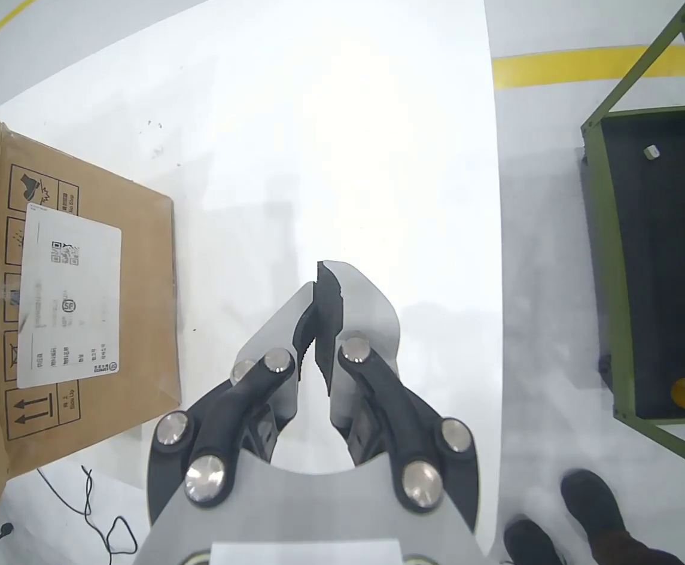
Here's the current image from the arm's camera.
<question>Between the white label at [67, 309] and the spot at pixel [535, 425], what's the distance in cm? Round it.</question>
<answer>95 cm</answer>
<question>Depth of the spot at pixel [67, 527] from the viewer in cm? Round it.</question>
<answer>111 cm</answer>
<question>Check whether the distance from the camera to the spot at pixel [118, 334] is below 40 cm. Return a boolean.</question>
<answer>true</answer>
